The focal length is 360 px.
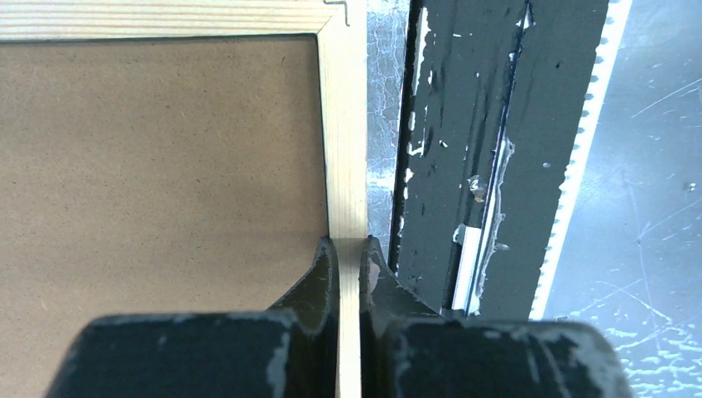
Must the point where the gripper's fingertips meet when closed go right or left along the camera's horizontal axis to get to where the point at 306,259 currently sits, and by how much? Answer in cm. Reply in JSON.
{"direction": "left", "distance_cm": 1.9}

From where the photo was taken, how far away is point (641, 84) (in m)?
0.227

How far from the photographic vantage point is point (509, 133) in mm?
225

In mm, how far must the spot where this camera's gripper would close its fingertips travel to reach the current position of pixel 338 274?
48

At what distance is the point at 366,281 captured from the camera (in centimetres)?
9.6

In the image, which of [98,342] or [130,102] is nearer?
[98,342]

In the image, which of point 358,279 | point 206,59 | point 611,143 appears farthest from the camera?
point 611,143

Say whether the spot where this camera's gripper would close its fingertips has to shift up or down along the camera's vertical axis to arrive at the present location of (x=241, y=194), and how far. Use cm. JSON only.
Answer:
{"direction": "up", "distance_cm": 2.1}

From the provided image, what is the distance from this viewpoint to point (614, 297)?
0.954ft

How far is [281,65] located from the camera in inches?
4.92

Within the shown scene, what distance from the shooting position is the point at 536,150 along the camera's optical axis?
0.232m

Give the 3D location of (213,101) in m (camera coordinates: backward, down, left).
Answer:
(-0.129, -0.036, 0.052)

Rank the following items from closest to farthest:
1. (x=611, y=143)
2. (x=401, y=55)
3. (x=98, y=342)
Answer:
(x=98, y=342) → (x=401, y=55) → (x=611, y=143)

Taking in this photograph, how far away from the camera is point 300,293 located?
88 mm

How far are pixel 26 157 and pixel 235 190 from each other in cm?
8.0

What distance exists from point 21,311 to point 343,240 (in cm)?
15.4

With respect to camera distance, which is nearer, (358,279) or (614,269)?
(358,279)

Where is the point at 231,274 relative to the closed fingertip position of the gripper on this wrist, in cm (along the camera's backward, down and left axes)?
(-0.6, 1.3, 5.2)

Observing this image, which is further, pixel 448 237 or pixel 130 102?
pixel 448 237

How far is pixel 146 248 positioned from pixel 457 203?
181 mm

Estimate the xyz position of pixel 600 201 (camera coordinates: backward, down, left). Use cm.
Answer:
(-25.5, 0.1, -17.5)

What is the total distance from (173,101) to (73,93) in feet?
0.118

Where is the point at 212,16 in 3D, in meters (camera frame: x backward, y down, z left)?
(-0.114, -0.059, 0.046)

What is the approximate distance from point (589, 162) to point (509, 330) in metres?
0.256

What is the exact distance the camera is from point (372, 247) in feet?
0.420

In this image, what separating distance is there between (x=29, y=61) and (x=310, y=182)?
106mm

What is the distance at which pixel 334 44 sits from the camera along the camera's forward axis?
0.116 metres
